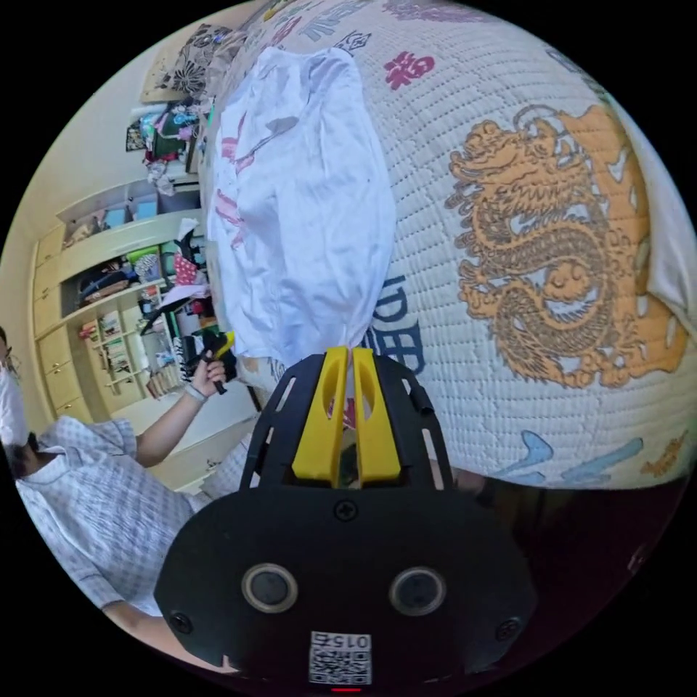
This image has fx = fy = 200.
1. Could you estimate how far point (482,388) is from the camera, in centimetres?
I'd say 12.6 centimetres.
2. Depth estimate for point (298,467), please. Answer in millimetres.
The depth is 61 millimetres.
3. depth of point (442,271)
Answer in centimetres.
The depth is 12.1 centimetres.
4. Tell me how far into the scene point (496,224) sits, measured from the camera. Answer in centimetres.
Around 8.6 centimetres.
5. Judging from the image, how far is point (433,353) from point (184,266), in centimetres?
I get 162.3 centimetres.
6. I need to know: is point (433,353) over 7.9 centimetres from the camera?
Yes.
